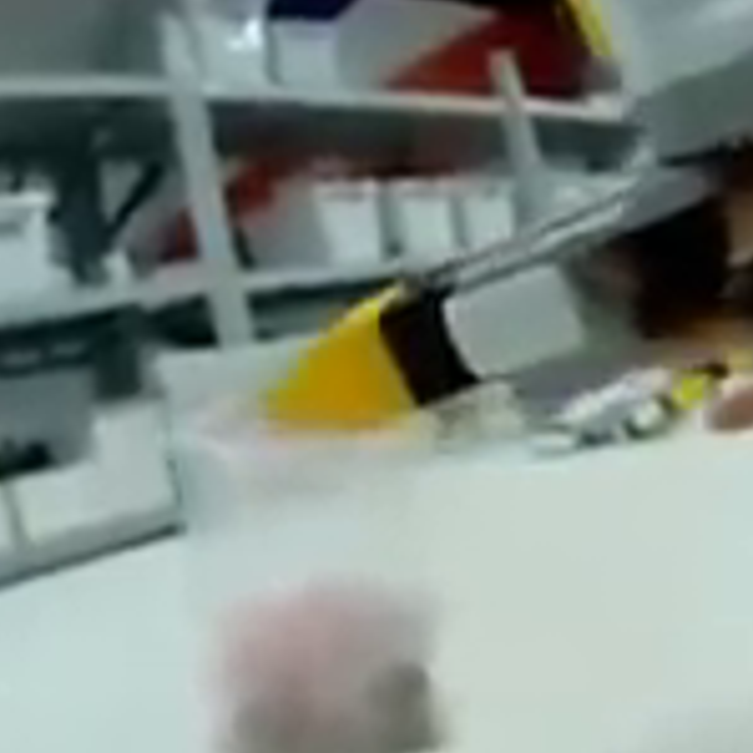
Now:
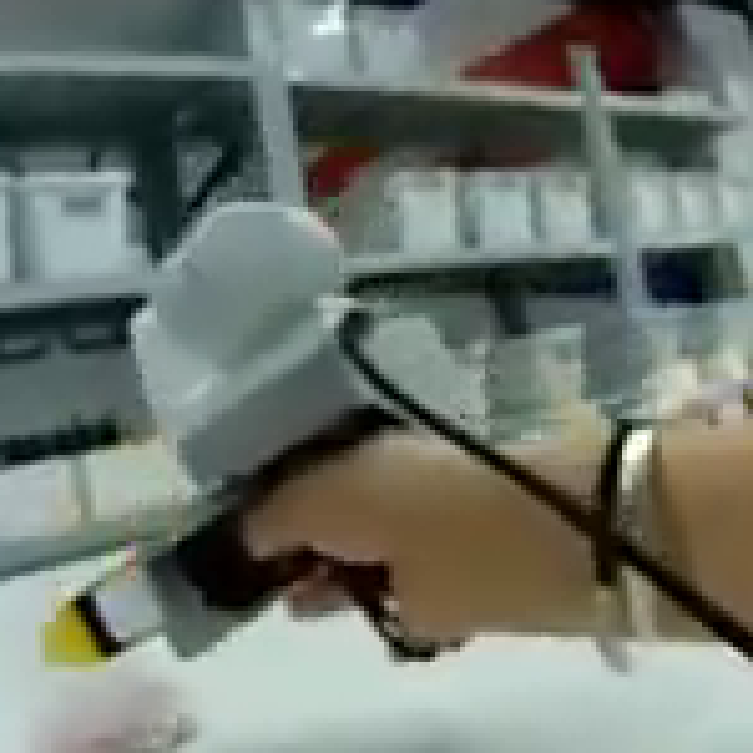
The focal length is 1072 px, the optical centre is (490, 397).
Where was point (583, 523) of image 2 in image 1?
moved
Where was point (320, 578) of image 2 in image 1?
moved
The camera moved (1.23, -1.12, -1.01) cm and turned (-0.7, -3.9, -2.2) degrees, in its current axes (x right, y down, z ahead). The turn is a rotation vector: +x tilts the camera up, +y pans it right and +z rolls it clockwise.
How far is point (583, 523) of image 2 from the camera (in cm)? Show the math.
In image 1: it moved, so can't triangulate
Depth ≈ 28.6 cm
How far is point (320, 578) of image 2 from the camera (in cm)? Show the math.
In image 1: it moved, so can't triangulate
Depth ≈ 35.2 cm
